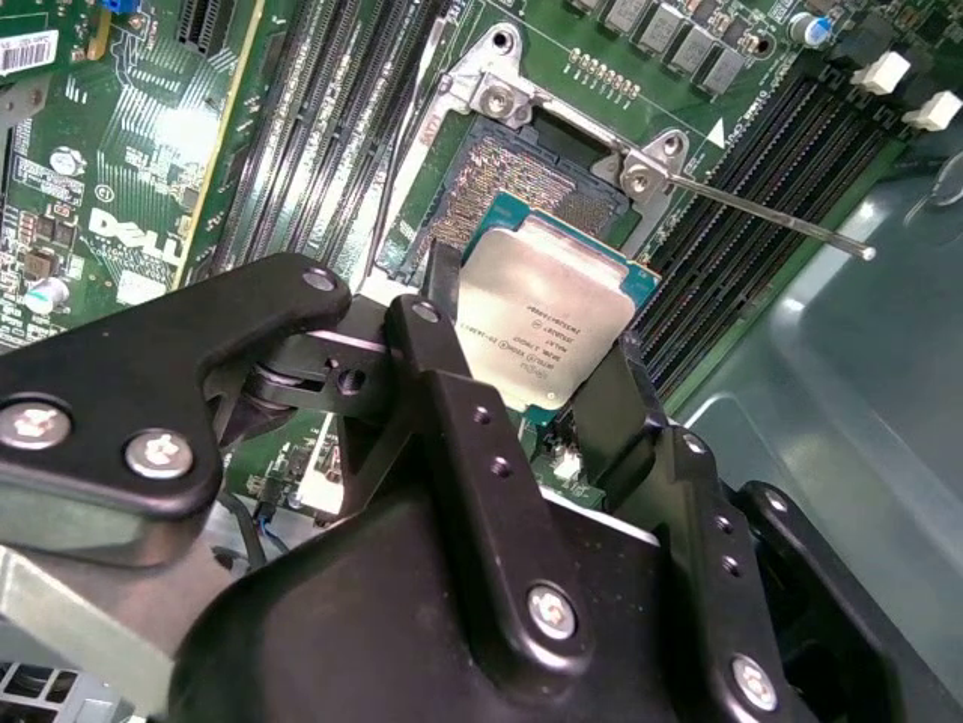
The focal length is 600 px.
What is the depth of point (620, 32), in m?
0.149
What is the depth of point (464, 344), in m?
0.146
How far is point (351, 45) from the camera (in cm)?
15.1
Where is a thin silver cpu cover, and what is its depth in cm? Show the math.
Pixel: (546, 297)
Endpoints: (462, 271), (605, 353)
Apparent size = √((605 - 462)² + (353 - 271)²) = 165 px
Actual size ≈ 4.2 cm
Depth = focal length · actual size / apparent size = 600 · 4.2 / 165 = 15.3 cm
